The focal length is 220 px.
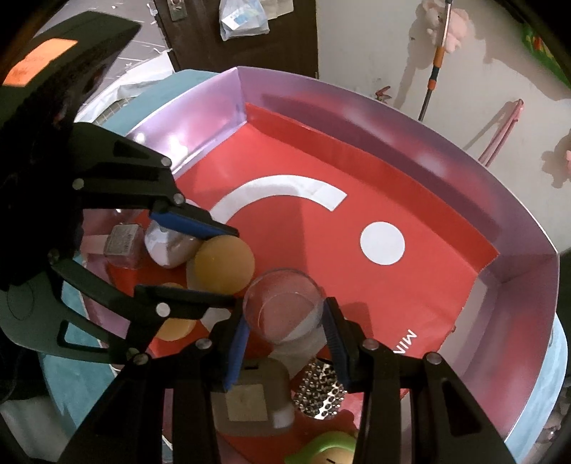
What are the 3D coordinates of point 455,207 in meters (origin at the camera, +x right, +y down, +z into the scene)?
(0.117, -0.028, 0.116)

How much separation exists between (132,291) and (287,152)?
0.579ft

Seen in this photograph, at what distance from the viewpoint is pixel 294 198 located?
0.16 metres

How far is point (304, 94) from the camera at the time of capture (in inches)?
5.61

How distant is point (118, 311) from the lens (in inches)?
2.80

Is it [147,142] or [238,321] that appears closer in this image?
[238,321]

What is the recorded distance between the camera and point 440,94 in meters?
0.61

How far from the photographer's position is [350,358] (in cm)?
7.0

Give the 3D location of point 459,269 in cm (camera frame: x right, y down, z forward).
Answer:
(12.3, 1.6, 12.0)

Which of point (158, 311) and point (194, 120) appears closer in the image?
point (158, 311)

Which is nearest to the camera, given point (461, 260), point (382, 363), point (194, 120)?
point (382, 363)

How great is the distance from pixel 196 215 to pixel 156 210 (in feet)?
0.08

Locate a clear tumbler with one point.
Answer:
(283, 305)

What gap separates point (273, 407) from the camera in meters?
0.09

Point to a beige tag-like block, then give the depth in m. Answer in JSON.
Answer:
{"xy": [249, 396], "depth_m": 0.095}

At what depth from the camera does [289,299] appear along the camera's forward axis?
122mm

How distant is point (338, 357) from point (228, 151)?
19.4 cm

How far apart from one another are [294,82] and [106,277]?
0.23 metres

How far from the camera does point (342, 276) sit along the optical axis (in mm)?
136
